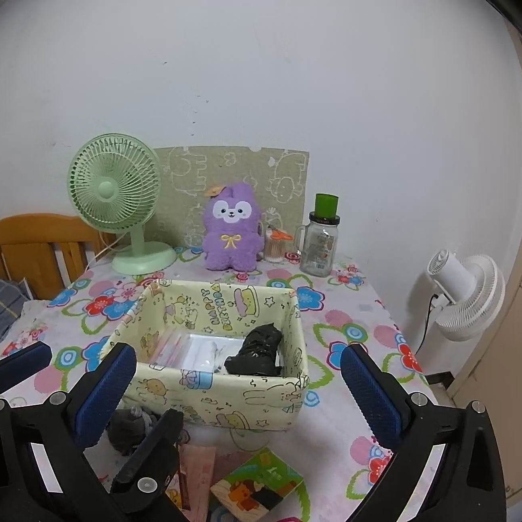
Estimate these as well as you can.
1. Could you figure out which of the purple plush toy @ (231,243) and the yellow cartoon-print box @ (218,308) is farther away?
the purple plush toy
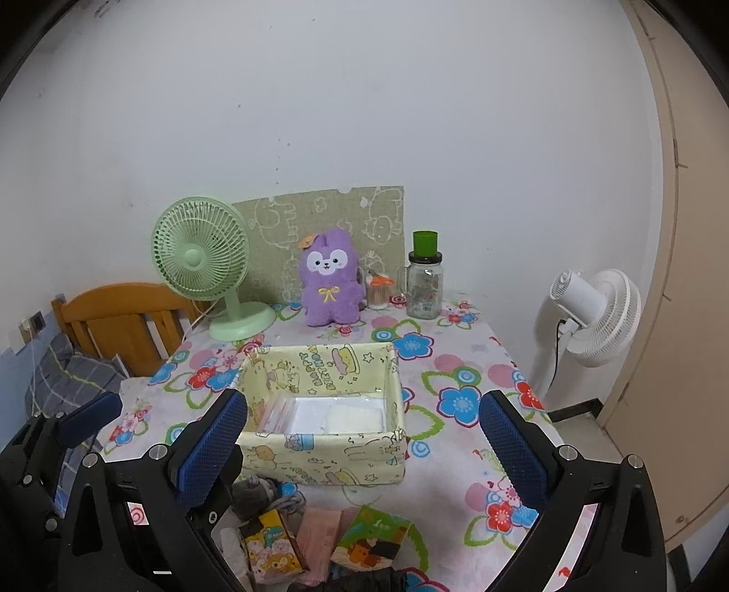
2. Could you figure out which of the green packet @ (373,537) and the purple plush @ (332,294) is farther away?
the purple plush
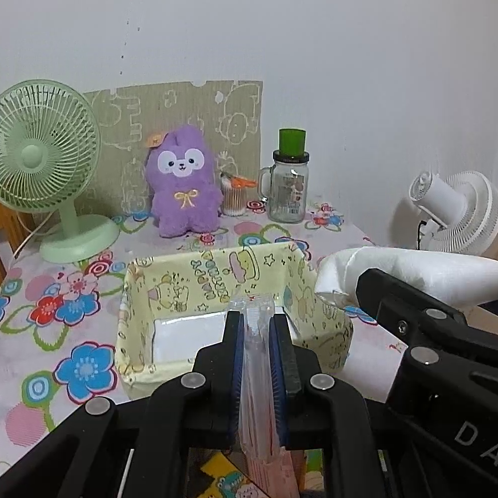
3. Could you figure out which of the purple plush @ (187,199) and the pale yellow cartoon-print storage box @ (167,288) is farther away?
the purple plush
